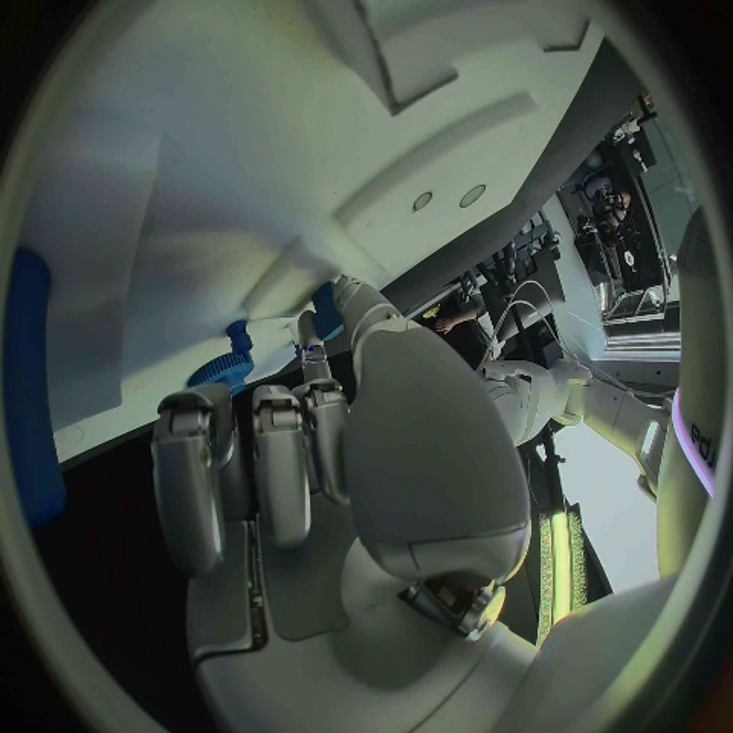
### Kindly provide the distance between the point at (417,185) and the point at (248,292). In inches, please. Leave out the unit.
3.8

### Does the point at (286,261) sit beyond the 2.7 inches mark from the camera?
Yes

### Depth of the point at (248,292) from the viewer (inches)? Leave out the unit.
3.9

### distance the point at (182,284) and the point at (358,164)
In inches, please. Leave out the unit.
3.1

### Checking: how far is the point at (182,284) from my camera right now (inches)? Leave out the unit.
2.4

